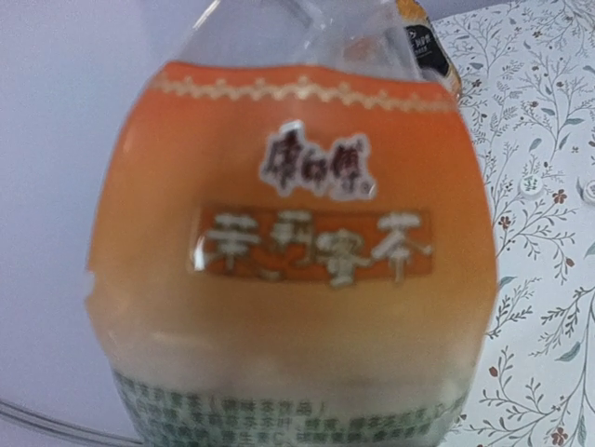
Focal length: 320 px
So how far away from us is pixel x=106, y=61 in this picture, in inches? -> About 19.7 in.
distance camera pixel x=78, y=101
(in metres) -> About 0.477 m.
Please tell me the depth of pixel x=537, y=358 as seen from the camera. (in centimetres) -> The depth is 21.4 cm.
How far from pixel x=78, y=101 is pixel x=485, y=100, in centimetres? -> 70.4 cm or so.
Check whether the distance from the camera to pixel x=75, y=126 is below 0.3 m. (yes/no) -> No.
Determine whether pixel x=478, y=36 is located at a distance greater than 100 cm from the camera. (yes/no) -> No.
